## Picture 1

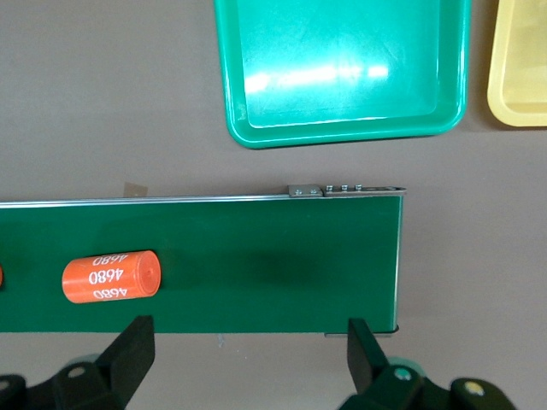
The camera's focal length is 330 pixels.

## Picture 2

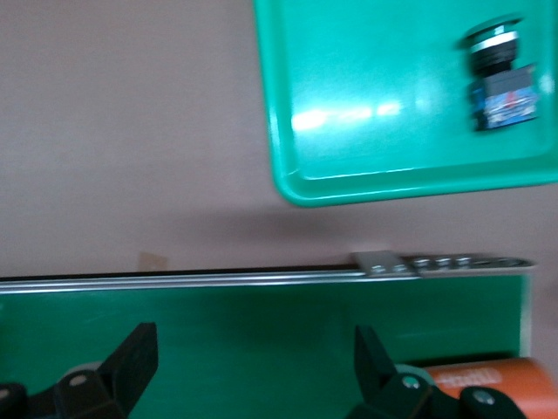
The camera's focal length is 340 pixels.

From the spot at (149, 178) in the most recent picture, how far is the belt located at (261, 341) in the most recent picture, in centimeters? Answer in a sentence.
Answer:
The vector from the spot at (149, 178) in the most recent picture to the belt located at (261, 341) in the most recent picture has a length of 17.8 centimeters.
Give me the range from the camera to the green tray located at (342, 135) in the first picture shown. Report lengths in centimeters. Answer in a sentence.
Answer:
The camera depth at the green tray located at (342, 135) in the first picture shown is 35.4 centimeters.
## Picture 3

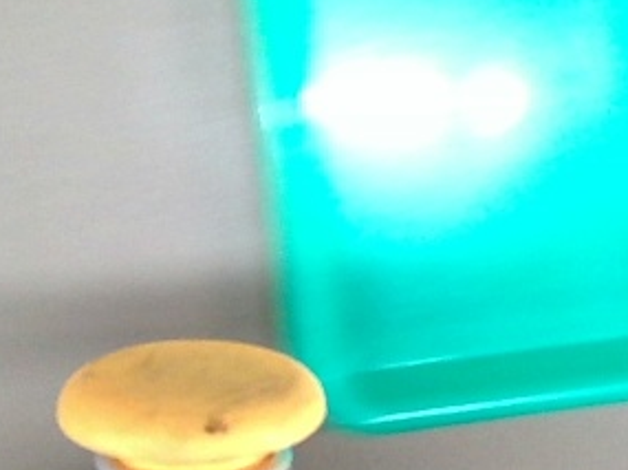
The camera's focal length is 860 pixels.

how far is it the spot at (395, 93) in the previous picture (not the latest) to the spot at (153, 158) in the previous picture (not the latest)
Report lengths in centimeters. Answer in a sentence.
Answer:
Measured point to point, the spot at (395, 93) in the previous picture (not the latest) and the spot at (153, 158) in the previous picture (not the latest) are 22.1 centimeters apart.
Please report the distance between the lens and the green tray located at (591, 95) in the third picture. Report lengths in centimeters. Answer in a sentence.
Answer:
From where the picture was taken, the green tray located at (591, 95) in the third picture is about 34.2 centimeters away.
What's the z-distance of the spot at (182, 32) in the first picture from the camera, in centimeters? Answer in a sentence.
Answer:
From where the picture was taken, the spot at (182, 32) in the first picture is about 36.1 centimeters away.
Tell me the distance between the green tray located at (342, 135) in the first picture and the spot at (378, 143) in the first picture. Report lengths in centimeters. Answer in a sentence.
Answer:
In the real scene, the green tray located at (342, 135) in the first picture and the spot at (378, 143) in the first picture are separated by 5.1 centimeters, point to point.
